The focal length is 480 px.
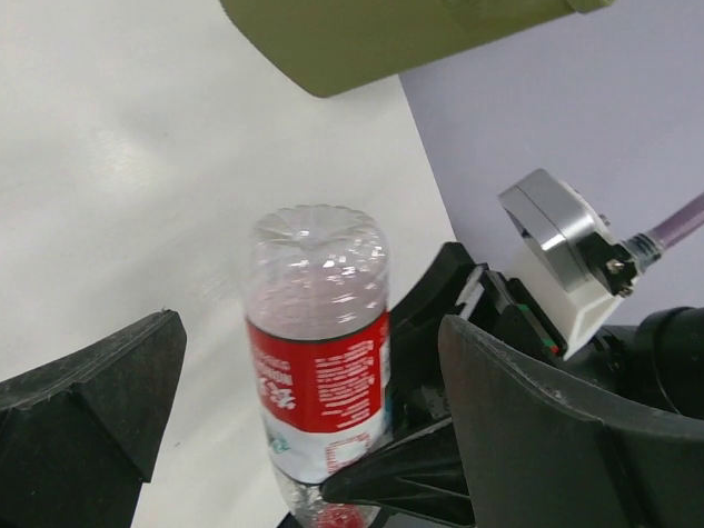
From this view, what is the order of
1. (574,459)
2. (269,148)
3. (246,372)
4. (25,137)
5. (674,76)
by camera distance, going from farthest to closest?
(674,76) → (269,148) → (246,372) → (25,137) → (574,459)

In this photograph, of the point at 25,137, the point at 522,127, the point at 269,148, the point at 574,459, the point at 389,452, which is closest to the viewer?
the point at 574,459

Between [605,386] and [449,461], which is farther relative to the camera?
[605,386]

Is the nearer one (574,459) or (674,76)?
(574,459)

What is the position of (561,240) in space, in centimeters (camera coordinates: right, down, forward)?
(8.1, -0.9, 19.3)

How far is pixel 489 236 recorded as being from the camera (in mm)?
825

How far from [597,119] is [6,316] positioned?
702 millimetres

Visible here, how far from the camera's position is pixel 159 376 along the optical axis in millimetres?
126

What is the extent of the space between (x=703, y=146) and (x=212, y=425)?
0.662 metres

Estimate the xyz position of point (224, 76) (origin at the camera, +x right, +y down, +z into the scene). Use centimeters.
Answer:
(-12.7, -18.6, 47.1)

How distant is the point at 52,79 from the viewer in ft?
1.145

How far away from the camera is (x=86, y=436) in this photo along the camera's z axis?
87 millimetres

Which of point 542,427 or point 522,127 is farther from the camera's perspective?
point 522,127

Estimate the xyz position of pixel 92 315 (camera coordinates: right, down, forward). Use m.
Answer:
(-0.199, 0.039, 0.356)

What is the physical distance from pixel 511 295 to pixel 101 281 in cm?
29.9

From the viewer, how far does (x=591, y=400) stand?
8.3 cm

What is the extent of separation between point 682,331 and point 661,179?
522 millimetres

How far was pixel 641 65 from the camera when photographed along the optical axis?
2.004 ft

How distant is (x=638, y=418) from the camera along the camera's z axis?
73mm

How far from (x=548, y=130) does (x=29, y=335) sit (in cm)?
67.3

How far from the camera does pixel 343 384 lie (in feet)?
0.673

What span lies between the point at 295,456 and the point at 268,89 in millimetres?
406

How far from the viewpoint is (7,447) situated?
6.5 centimetres
